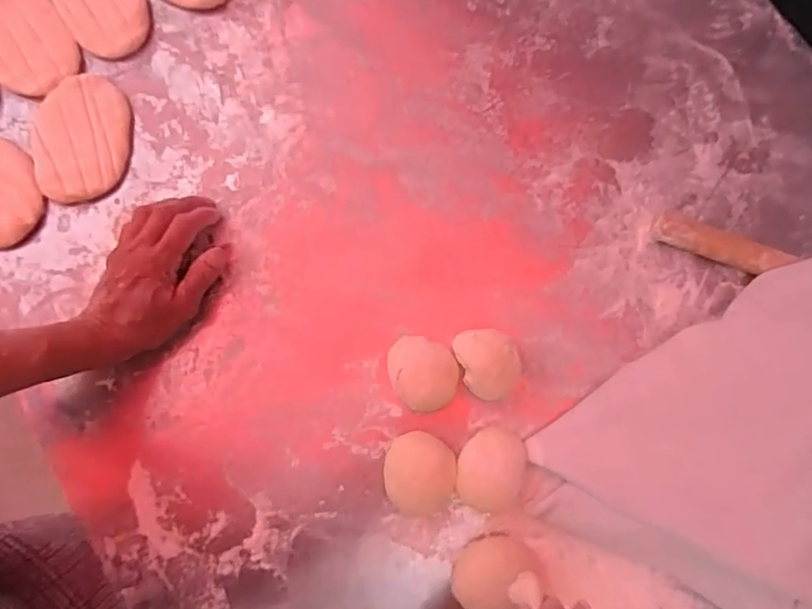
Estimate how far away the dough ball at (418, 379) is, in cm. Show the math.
Edges: (421, 336), (421, 413)
True size ~ 6.6 cm
Size in the image = 413 - 336 = 77 px
Focal length ~ 530 px
Depth = focal length * true size / size in the image = 530 * 6.6 / 77 = 45.4 cm
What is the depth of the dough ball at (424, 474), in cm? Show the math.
Edges: (419, 431), (419, 516)
True size ~ 7.0 cm
Size in the image = 516 - 431 = 85 px
Depth = focal length * true size / size in the image = 530 * 7.0 / 85 = 43.6 cm
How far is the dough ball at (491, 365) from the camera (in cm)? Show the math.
Edges: (487, 328), (487, 401)
True size ~ 6.2 cm
Size in the image = 401 - 328 = 73 px
Depth = focal length * true size / size in the image = 530 * 6.2 / 73 = 45.0 cm
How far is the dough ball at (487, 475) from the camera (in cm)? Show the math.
Edges: (491, 426), (491, 513)
True size ~ 7.2 cm
Size in the image = 513 - 426 = 87 px
Depth = focal length * true size / size in the image = 530 * 7.2 / 87 = 43.9 cm
